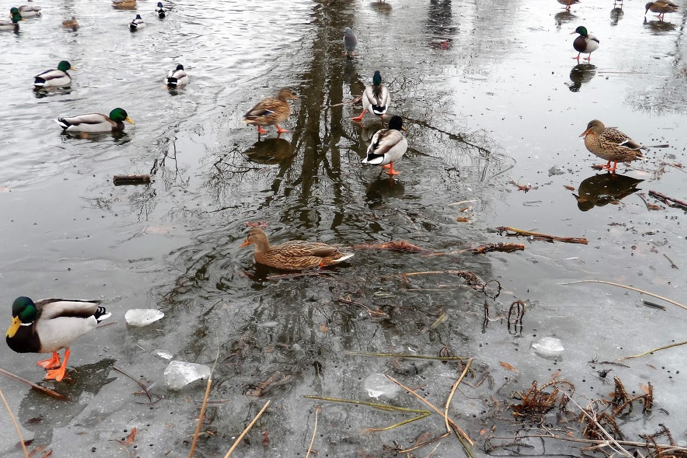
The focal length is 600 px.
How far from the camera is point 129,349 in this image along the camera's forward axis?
4.42m

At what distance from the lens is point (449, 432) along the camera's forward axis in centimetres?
368

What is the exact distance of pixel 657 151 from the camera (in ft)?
26.6

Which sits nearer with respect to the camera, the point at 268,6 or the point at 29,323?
the point at 29,323

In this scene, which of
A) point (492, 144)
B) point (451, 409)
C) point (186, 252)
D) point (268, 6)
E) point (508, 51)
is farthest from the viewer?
point (268, 6)

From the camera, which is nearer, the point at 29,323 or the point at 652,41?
the point at 29,323

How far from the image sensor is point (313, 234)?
237 inches

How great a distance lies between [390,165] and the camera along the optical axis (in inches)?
291

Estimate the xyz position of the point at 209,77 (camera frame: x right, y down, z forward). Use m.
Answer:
(-2.44, -2.76, 10.93)

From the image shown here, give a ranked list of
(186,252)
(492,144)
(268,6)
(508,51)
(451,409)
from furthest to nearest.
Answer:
(268,6)
(508,51)
(492,144)
(186,252)
(451,409)

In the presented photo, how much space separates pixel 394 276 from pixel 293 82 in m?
6.24

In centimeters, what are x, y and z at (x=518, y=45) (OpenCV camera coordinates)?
(402, -421, 1389)

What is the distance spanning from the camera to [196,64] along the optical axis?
11.7 m

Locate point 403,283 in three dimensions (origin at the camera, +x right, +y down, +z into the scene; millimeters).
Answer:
(527, 479, 5230)

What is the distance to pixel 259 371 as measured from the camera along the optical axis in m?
4.18

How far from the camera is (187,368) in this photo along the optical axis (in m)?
4.16

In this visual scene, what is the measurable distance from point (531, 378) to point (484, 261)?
1598mm

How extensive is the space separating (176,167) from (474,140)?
402 centimetres

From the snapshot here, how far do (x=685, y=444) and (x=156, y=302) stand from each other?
3900mm

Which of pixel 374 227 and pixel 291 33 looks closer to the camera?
pixel 374 227

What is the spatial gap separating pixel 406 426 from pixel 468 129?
5.78 m

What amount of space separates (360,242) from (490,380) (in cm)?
216

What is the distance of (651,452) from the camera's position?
3.43m
